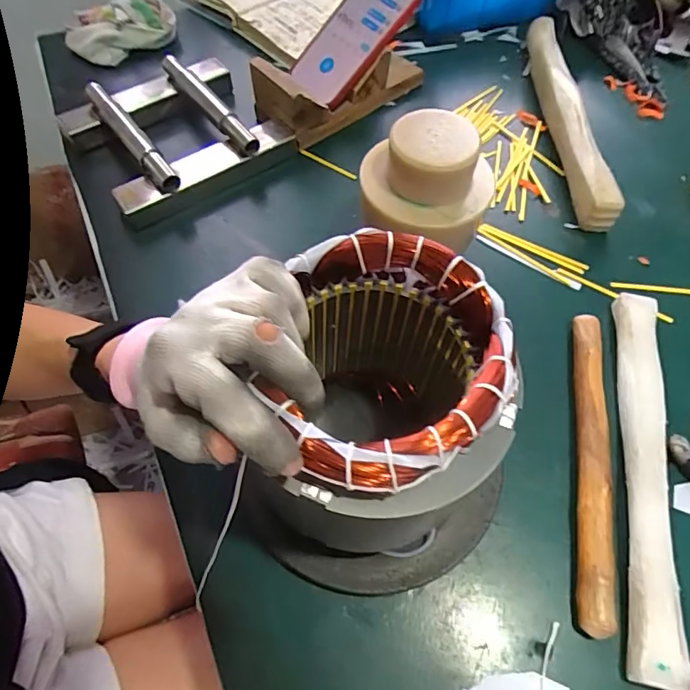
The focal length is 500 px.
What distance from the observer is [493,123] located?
58.3cm

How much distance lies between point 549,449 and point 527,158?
0.342 m

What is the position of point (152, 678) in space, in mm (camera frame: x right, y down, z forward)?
(-186, 323, 480)

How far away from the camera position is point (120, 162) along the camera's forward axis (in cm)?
52.8

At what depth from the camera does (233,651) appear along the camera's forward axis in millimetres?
320

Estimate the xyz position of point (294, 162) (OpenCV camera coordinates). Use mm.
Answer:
(-55, -199, 542)

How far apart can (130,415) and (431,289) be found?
972 millimetres

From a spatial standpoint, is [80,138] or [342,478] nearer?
[342,478]

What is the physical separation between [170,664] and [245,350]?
1.449 feet

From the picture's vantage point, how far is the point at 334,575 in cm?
33.5

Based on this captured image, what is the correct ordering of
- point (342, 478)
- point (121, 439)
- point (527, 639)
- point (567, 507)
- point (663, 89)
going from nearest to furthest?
point (342, 478) < point (527, 639) < point (567, 507) < point (663, 89) < point (121, 439)

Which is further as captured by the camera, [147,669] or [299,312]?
[147,669]

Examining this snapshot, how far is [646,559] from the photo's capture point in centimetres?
33.7

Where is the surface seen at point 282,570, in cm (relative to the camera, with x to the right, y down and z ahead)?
(-4.3, 15.4, 33.9)

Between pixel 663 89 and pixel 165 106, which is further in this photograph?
pixel 663 89

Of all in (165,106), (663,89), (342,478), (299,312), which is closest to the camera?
(342,478)

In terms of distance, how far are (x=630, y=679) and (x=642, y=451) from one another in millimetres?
151

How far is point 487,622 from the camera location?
33.5cm

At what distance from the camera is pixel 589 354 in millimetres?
414

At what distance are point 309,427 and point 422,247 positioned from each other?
0.116 metres

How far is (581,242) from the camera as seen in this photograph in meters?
0.501

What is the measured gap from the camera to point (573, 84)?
0.559m

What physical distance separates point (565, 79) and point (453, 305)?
1.476 ft
